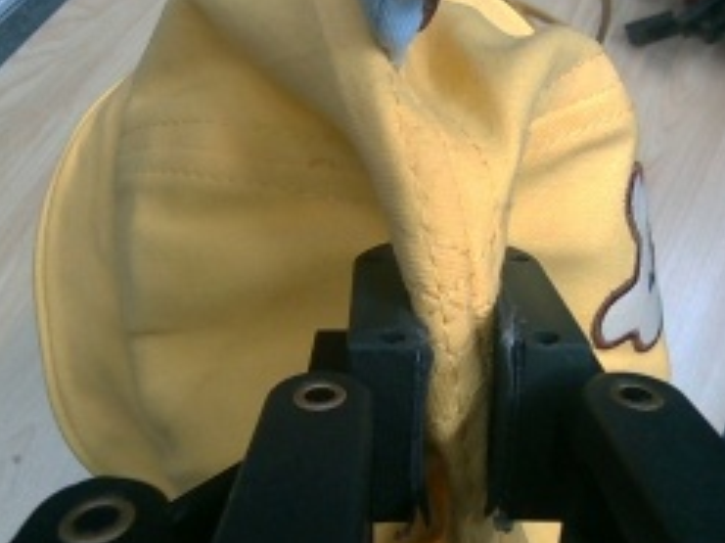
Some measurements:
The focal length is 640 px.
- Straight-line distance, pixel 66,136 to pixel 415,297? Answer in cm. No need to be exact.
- 46 cm
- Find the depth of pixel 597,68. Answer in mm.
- 136 mm
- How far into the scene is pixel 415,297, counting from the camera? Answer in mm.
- 90 mm
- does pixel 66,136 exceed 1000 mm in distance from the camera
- no
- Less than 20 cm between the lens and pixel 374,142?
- yes
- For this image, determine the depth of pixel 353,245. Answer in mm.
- 135 mm
